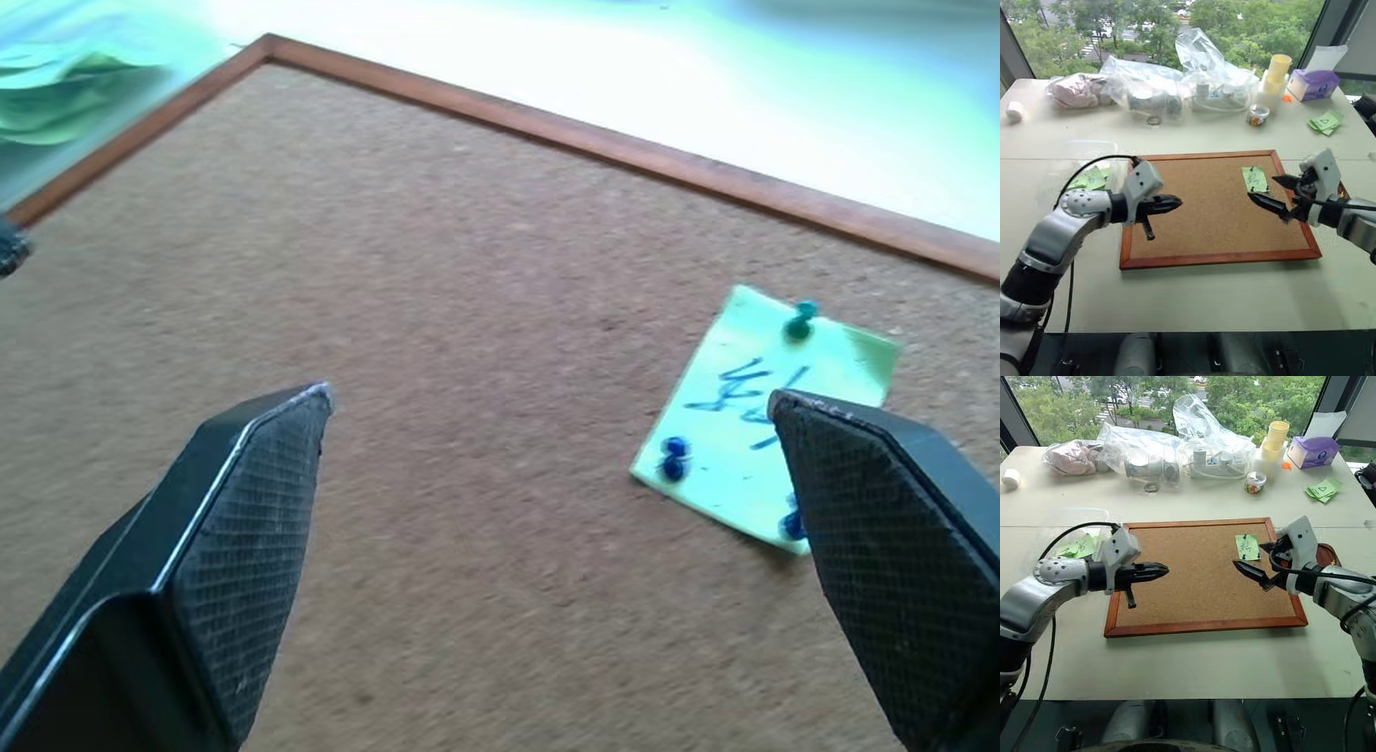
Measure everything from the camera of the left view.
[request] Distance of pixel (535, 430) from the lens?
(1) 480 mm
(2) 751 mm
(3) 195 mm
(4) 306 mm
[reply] 3
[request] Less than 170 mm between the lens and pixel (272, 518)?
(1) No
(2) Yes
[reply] 2
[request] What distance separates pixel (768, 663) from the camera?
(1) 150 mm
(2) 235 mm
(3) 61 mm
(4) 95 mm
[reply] 1
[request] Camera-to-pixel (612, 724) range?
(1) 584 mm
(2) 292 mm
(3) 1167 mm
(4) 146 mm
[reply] 4
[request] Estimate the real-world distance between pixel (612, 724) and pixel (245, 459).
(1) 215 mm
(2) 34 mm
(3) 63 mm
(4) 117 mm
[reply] 4
